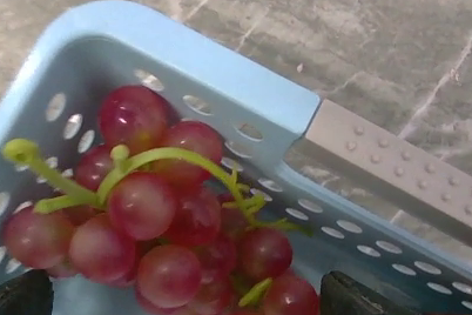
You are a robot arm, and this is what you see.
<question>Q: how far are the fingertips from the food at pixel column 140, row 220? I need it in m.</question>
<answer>Approximately 0.038 m.</answer>
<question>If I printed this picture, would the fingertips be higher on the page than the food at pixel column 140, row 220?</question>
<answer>No.</answer>
